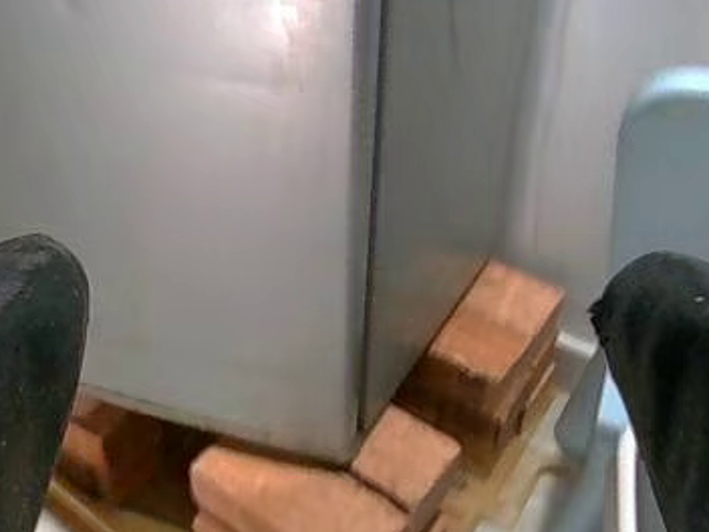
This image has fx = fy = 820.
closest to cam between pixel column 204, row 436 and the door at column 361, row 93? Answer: The door at column 361, row 93
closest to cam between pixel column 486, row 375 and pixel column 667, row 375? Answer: Pixel column 667, row 375
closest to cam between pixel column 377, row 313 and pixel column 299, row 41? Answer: Pixel column 299, row 41
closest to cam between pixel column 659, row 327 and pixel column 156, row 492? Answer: Pixel column 659, row 327
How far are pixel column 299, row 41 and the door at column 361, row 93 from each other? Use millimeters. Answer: 53 mm
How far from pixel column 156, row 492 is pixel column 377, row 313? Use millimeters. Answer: 427 mm
